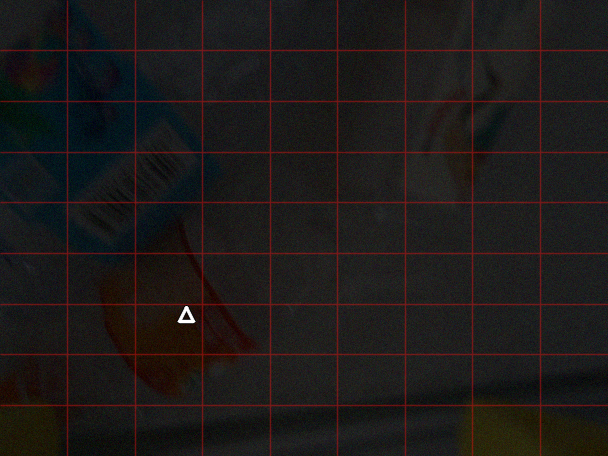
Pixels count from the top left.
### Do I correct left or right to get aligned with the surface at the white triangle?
left

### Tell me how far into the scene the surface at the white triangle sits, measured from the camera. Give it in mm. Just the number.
141

